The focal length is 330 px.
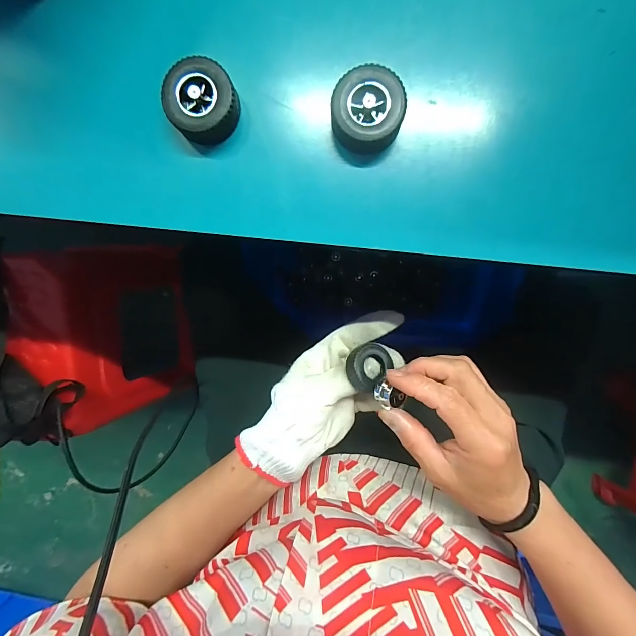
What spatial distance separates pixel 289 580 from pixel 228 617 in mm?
35

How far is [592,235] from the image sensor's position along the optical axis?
0.648 m

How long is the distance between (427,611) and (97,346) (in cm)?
53.9

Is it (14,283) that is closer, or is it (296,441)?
(296,441)

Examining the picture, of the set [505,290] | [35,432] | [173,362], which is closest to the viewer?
[35,432]

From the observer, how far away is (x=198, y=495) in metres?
0.275

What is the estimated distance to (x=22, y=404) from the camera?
423mm

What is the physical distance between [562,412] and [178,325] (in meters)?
0.709

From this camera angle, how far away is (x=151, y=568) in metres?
0.254

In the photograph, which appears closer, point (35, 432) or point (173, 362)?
point (35, 432)

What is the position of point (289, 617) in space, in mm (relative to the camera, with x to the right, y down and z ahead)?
(-15, 157, 172)

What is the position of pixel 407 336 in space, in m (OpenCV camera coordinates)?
(0.230, 0.048, 0.839)

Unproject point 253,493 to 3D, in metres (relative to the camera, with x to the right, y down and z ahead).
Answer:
(-0.054, 0.148, 0.277)

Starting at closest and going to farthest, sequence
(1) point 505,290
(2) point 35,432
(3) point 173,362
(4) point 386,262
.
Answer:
(2) point 35,432 < (1) point 505,290 < (3) point 173,362 < (4) point 386,262

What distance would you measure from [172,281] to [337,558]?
2.096 ft

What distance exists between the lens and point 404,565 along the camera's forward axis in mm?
188

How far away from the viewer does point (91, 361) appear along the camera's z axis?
1.664 ft

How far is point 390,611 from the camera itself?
17.8 centimetres

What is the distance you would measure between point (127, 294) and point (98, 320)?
10.5 centimetres

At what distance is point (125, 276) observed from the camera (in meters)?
0.614

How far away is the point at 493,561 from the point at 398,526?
94 millimetres

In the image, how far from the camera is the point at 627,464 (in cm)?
84.5

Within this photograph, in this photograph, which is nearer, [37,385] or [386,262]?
[37,385]
